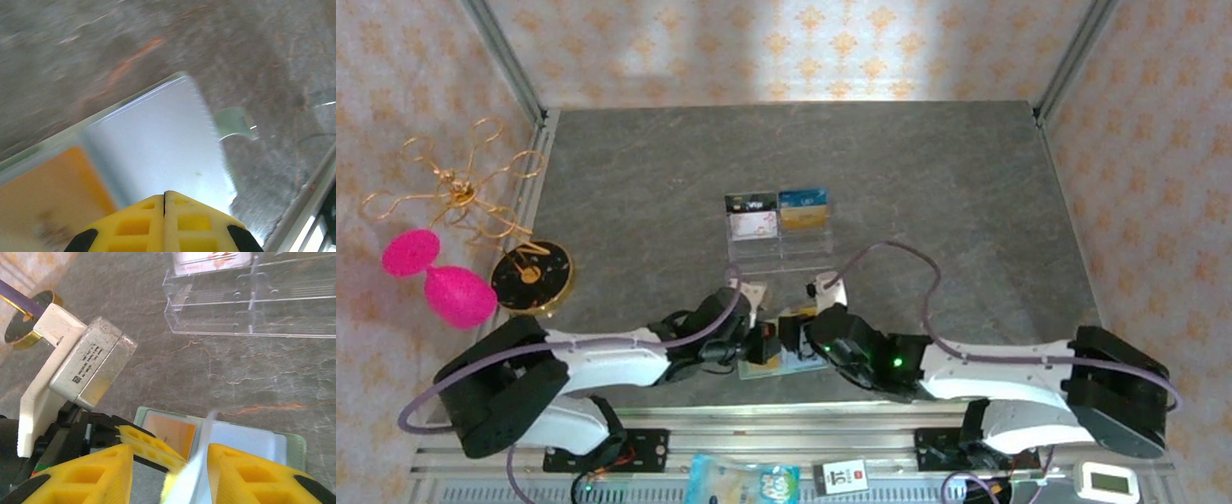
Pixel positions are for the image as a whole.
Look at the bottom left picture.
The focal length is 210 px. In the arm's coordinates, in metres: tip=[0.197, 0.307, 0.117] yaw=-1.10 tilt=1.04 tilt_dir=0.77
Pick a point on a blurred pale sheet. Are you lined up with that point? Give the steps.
Blurred pale sheet: at (197, 462)
Where the gripper would land, going straight down: (225, 471)
Error right in the image ≈ -0.021 m
Error up in the image ≈ 0.007 m
Image right, in the arm's axes = (cos(yaw), sin(yaw)) = (cos(-1.10), sin(-1.10)) = (0.454, -0.891)
Image up, in the arm's axes = (-sin(yaw), cos(yaw)) = (0.891, 0.454)
Move = error right * image right + error up * image up = -0.021 * (0.454, -0.891) + 0.007 * (0.891, 0.454) = (-0.003, 0.022) m
Target = tip + move = (0.197, 0.307) + (-0.003, 0.022) = (0.194, 0.329) m
Distance to move = sqrt((-0.003)^2 + 0.022^2) = 0.022 m
Lined up (within 0.02 m)? 0.022 >= 0.02, so no
